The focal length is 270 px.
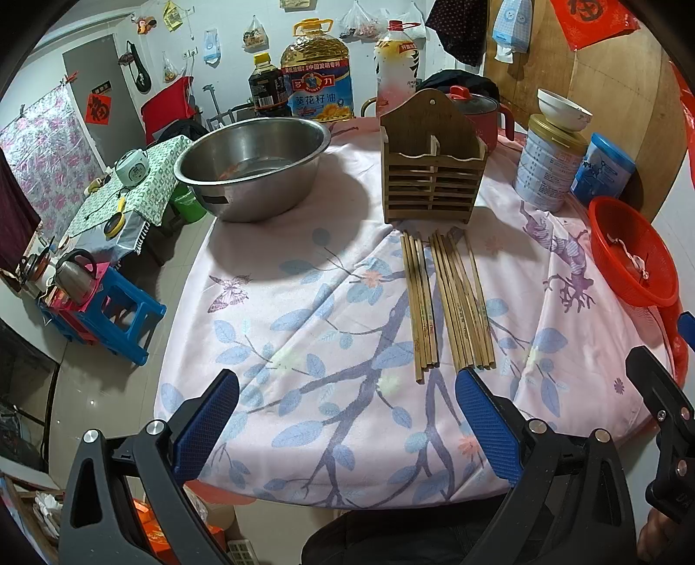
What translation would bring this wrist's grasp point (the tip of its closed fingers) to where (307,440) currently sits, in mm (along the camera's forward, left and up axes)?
(104, 41, -108)

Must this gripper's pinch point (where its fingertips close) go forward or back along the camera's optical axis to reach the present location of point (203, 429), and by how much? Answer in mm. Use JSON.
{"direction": "back", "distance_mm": 54}

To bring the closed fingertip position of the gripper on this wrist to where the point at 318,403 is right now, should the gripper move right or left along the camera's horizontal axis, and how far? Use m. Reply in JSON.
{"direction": "left", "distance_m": 0.032}

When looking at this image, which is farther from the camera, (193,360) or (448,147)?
(448,147)

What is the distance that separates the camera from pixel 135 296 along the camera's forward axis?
105.3cm

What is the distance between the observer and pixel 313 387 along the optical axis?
27.1cm

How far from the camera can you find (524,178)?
0.412 m

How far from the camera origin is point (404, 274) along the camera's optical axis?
0.347 metres

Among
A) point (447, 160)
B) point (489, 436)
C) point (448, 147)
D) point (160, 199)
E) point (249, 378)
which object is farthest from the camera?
point (160, 199)

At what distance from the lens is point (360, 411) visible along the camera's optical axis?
25.4 centimetres

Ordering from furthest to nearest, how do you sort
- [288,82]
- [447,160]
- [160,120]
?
[160,120] → [288,82] → [447,160]

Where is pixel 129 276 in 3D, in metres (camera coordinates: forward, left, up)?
(1.435, 1.572, 0.141)

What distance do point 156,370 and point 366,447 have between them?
4.391 ft

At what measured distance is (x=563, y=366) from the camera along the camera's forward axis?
0.829 ft

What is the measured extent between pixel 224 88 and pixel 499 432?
9.853 feet

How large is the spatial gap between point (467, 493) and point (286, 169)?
0.442 meters

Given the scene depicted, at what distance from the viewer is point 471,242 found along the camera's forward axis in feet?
1.222

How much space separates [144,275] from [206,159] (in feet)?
4.967

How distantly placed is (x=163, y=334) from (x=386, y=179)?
1407mm

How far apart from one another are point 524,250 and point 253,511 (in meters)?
1.188

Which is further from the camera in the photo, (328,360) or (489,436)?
(328,360)

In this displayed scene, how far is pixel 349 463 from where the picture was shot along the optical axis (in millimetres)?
218

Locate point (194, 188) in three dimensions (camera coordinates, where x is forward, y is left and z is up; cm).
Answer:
(33.2, 23.4, 16.2)

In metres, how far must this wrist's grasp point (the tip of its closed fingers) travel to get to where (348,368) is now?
0.157

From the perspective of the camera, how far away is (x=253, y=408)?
0.849 ft

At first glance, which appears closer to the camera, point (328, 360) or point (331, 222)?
point (328, 360)

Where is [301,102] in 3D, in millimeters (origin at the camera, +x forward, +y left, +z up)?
(505, 112, 458)
